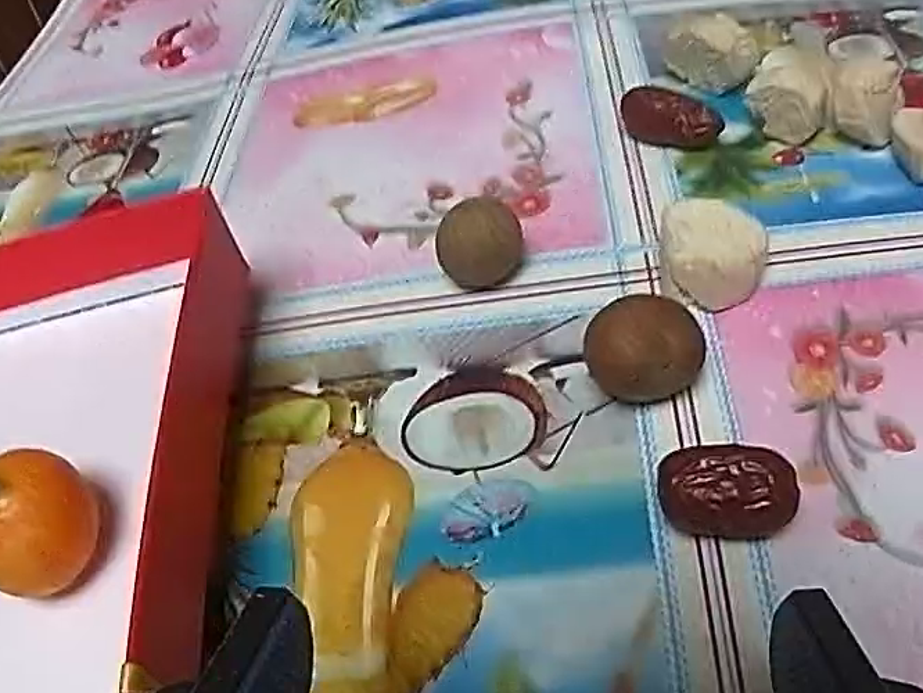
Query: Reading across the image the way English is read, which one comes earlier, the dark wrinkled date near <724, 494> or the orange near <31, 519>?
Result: The orange
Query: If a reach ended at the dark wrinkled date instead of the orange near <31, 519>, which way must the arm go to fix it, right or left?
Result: Left
